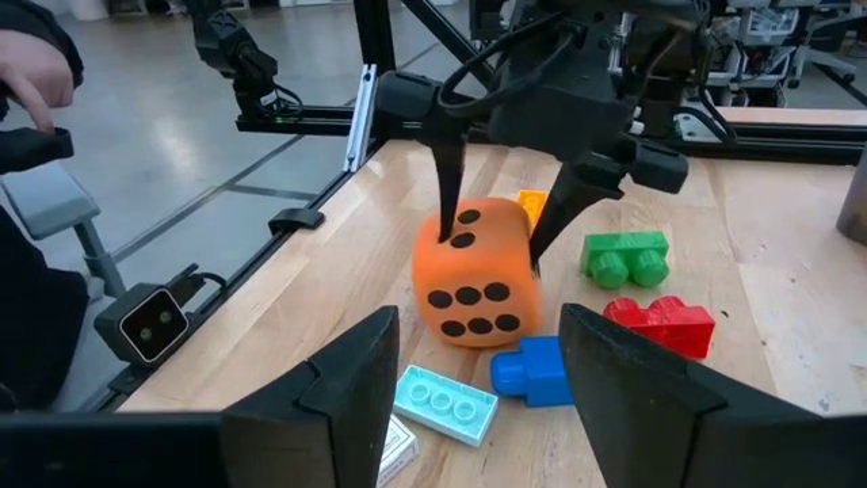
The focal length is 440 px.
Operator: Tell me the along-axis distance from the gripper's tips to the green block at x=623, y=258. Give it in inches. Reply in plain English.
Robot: The green block at x=623, y=258 lies ahead of the gripper tips, along the gripper axis, by 9.1 in.
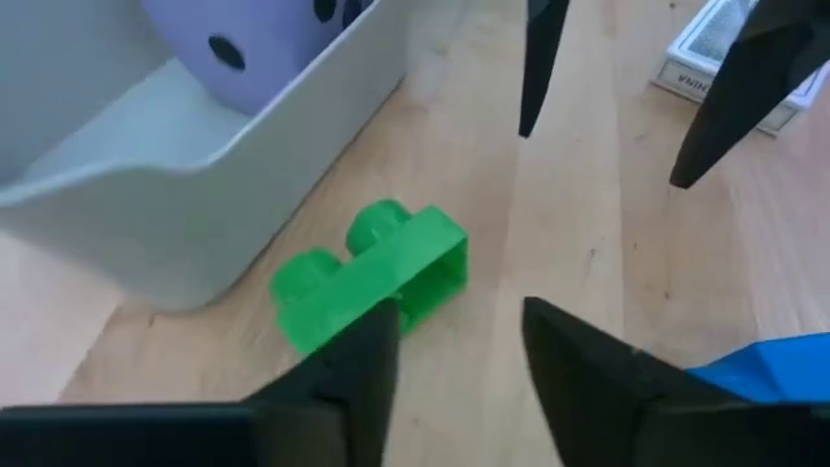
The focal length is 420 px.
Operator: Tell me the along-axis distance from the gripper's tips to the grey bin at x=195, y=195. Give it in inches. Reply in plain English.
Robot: The grey bin at x=195, y=195 lies ahead of the gripper tips, along the gripper axis, by 0.8 in.
